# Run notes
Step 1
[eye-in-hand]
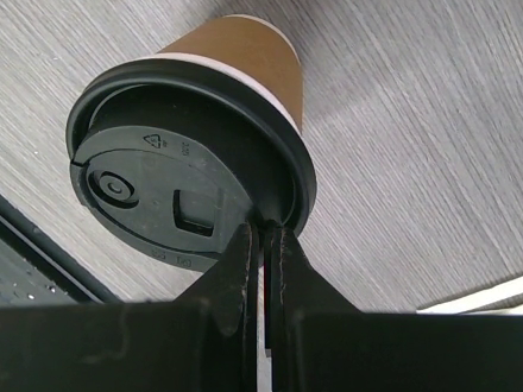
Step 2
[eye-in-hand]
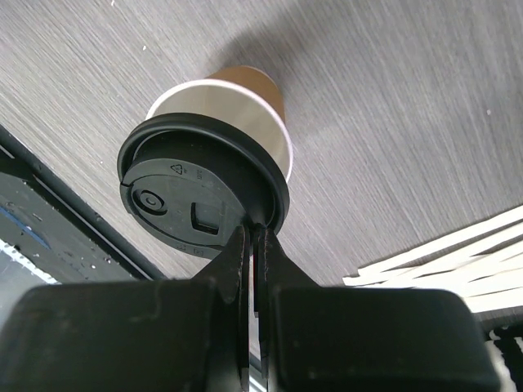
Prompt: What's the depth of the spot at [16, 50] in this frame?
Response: 10.2 in.

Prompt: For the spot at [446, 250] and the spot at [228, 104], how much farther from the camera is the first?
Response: 6.3 in.

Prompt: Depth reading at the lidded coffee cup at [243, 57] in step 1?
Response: 6.4 in.

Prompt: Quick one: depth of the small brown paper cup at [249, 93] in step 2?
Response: 6.5 in.

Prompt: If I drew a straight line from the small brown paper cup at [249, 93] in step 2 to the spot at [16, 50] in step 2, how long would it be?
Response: 8.9 in.

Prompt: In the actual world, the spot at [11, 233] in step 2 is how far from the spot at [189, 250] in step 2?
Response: 13.4 in.

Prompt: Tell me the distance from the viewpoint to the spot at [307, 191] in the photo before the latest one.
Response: 6.0 in.

